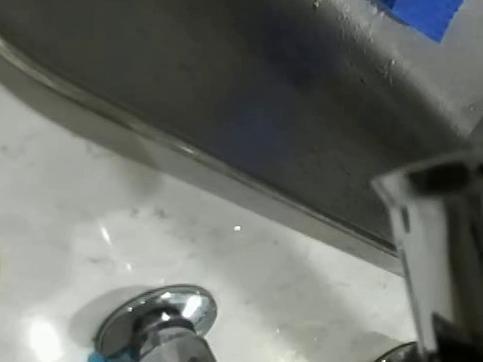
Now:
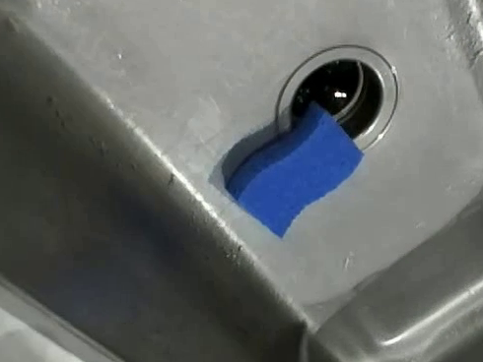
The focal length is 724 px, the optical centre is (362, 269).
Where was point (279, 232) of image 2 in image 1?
[436, 36]
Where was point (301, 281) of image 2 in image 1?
[456, 85]
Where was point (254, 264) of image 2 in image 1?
[405, 77]
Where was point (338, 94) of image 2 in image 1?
out of view
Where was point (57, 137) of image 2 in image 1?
out of view
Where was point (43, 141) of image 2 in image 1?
out of view
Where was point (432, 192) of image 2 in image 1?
out of view
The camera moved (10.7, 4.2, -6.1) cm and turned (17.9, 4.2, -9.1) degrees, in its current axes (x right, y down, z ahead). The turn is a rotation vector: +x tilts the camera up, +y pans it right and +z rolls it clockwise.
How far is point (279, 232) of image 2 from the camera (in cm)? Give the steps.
Same point in image 1: (436, 36)
Lens distortion: small
With the camera's turn undone = (436, 36) rotated by (-17.9, -4.2, 9.1) degrees = (397, 279)
Disparity in x = 397 - 279 = 118 px
Pixels from centre = 397 - 362 = 35 px
Depth = (focal length · move right - pixels from centre · move ahead) / disparity = (724 · 10.7 - 35 · (-6.1)) / 118 = (7746.8 - (-213.5)) / 118 = 7960.3 / 118 = 67.5 cm
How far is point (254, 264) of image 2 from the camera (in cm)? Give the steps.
Same point in image 1: (405, 77)
Lens distortion: small
With the camera's turn undone = (405, 77) rotated by (-17.9, -4.2, 9.1) degrees = (362, 312)
Disparity in x = 362 - 254 = 108 px
Pixels from centre = 362 - 362 = 0 px
Depth = (focal length · move right - pixels from centre · move ahead) / disparity = (724 · 10.7 - 0 · (-6.1)) / 108 = (7746.8 - 0) / 108 = 7746.8 / 108 = 71.7 cm
